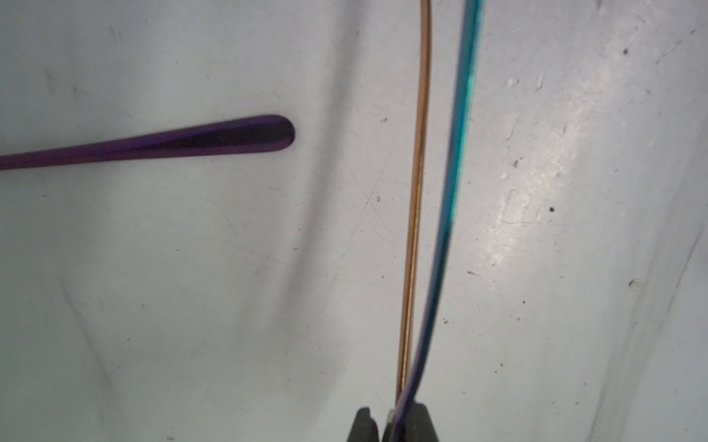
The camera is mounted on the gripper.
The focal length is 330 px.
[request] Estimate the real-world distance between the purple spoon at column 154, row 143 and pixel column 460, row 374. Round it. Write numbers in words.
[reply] Fifteen centimetres
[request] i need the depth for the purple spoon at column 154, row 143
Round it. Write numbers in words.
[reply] Twelve centimetres
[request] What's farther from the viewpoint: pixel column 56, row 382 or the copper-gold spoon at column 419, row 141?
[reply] Pixel column 56, row 382
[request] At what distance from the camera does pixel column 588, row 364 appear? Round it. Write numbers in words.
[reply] Fifteen centimetres
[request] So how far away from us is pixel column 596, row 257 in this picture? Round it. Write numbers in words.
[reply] Thirteen centimetres
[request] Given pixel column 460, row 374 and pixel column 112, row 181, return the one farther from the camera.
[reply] Pixel column 460, row 374
